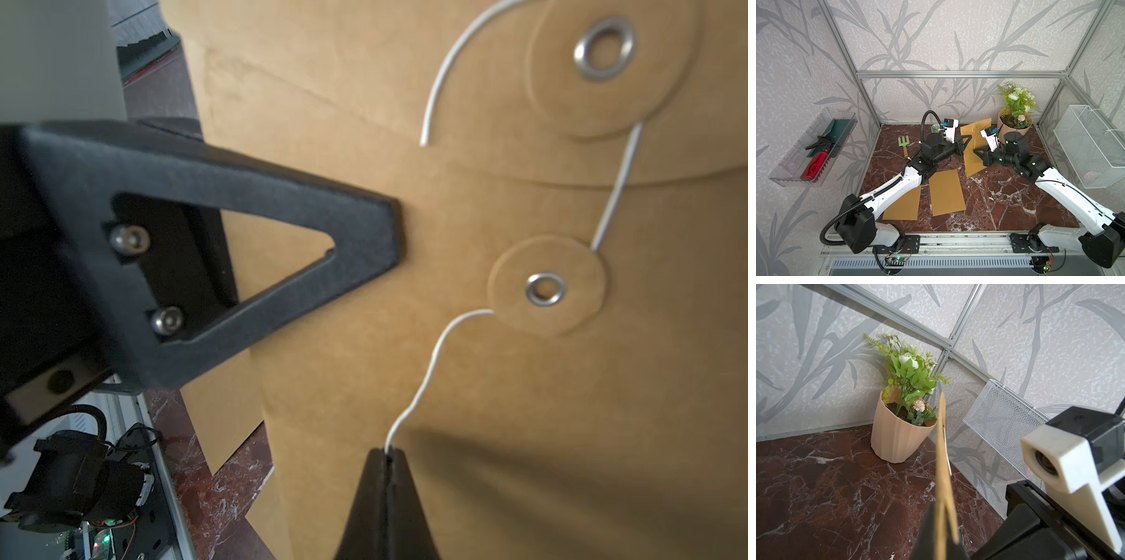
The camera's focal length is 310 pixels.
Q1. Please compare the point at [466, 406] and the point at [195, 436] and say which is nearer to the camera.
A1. the point at [466, 406]

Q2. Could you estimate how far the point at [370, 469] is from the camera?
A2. 0.083 m

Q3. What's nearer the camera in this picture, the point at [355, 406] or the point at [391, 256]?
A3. the point at [391, 256]

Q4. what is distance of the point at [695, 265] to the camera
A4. 0.060 m

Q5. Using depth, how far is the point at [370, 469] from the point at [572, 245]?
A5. 0.070 m

